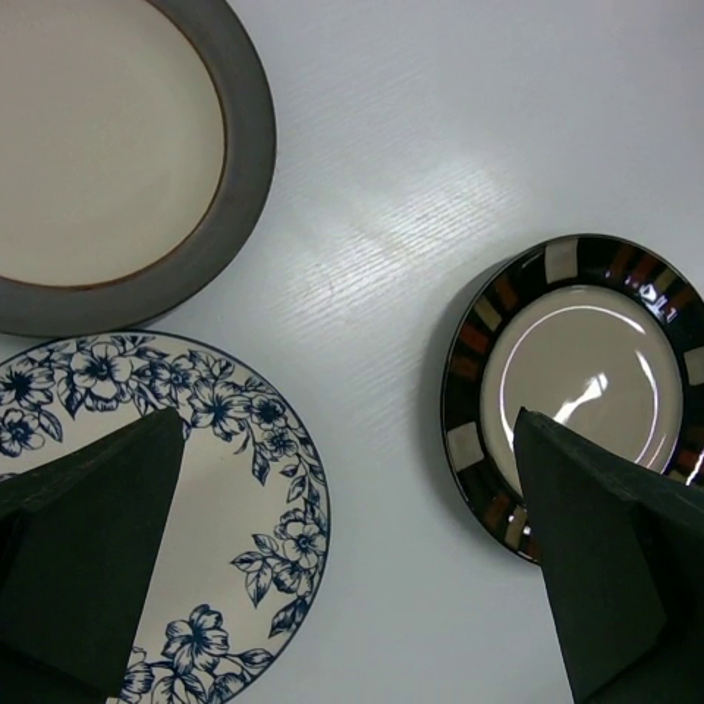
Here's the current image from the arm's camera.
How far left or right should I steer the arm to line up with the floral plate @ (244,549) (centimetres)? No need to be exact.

Left by 7 centimeters

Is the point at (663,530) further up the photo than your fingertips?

No

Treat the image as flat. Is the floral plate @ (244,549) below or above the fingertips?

Below

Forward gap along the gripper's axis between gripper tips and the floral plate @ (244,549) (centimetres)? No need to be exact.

5 centimeters

